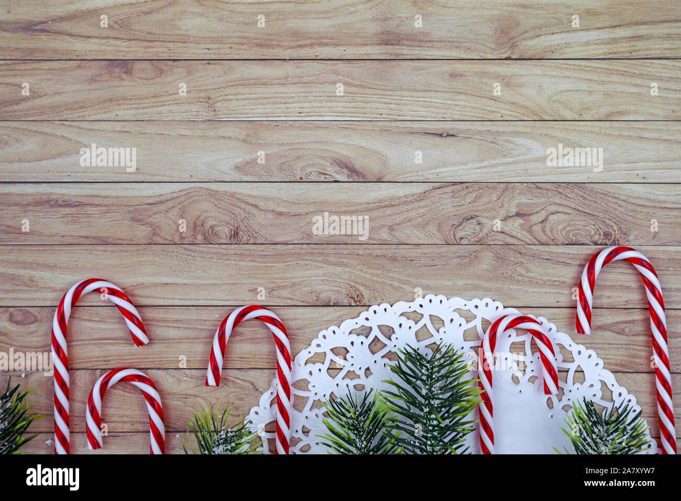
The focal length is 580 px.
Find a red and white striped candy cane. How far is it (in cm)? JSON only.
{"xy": [654, 328], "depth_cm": 36.0}
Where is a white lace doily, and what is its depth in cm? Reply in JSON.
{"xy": [464, 333], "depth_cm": 37.3}
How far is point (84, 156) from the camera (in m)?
0.38
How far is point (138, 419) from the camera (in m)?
0.37
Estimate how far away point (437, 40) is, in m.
0.38
